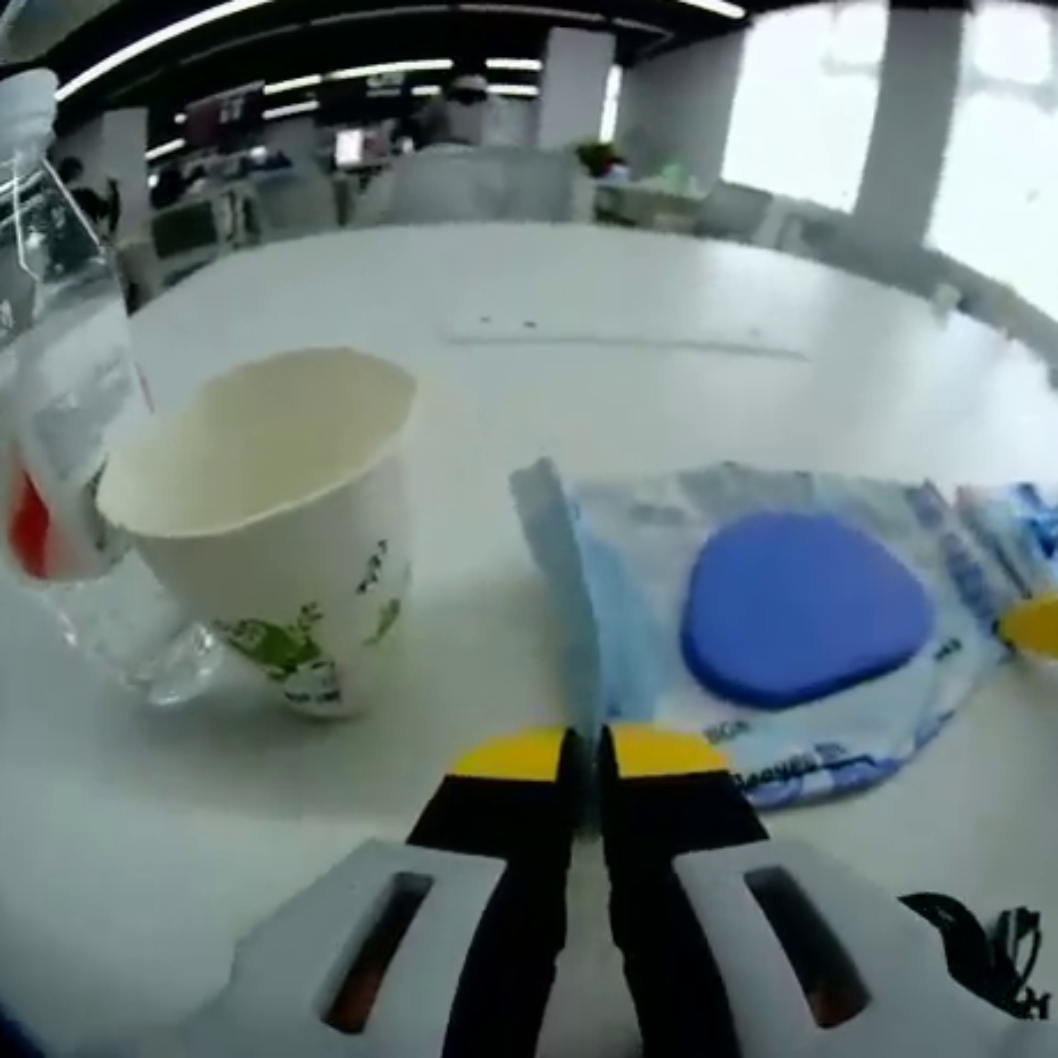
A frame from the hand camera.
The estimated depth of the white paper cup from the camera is 2.8 inches.
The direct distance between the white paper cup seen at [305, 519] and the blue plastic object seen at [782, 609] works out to 5.6 inches.
